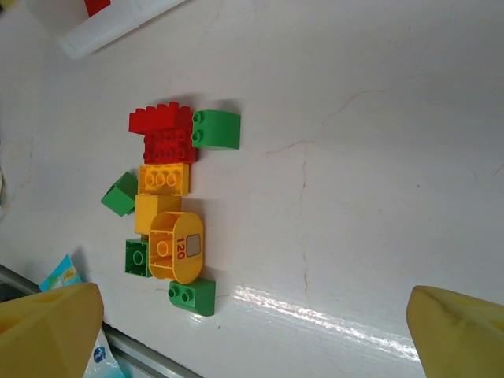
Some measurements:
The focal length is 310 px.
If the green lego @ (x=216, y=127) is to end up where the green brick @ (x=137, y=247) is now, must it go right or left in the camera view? left
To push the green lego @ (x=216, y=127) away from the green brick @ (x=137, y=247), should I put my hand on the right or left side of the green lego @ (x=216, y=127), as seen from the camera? left
